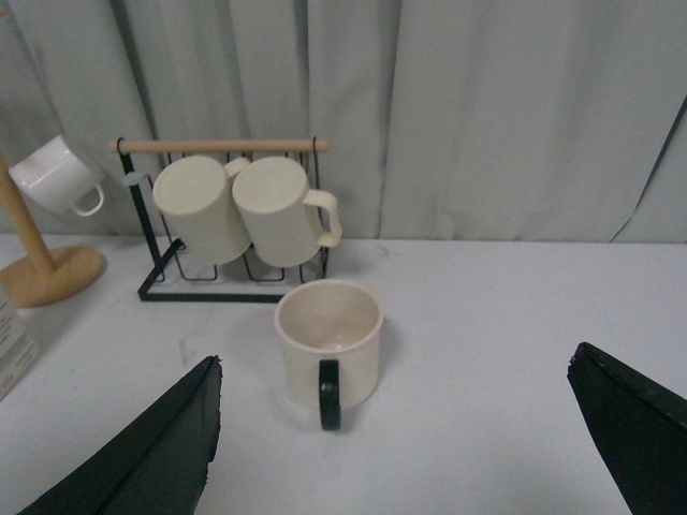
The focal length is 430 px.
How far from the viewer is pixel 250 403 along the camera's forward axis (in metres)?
0.396

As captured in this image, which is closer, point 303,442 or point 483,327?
point 303,442

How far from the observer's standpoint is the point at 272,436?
368 mm

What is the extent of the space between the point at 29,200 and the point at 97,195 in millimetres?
142

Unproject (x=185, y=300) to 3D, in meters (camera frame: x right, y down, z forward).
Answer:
(-0.193, 0.047, 0.519)

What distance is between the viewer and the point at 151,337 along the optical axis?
0.469 m

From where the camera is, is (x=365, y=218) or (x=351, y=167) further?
(x=365, y=218)

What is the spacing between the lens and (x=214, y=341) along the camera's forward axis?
46.2cm

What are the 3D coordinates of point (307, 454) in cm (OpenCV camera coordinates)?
(-3.0, 15.9, 35.4)

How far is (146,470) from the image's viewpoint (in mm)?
69

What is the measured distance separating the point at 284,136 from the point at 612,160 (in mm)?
404

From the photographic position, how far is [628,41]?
1.451 feet

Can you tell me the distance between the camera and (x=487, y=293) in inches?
20.76

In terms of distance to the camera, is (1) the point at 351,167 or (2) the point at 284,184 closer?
(2) the point at 284,184

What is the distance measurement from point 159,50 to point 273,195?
24.1 cm

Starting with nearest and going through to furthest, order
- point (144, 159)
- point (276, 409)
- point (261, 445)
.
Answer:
point (261, 445)
point (276, 409)
point (144, 159)

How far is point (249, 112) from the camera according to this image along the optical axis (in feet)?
1.633

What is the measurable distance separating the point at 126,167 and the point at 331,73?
254 millimetres

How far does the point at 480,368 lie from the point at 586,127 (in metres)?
0.314

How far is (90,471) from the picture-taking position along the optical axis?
66mm

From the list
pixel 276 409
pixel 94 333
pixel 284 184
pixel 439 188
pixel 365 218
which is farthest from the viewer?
pixel 365 218

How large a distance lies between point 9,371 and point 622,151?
0.712 m

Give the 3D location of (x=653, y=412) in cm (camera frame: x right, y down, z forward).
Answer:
(5.5, 2.7, 7.5)
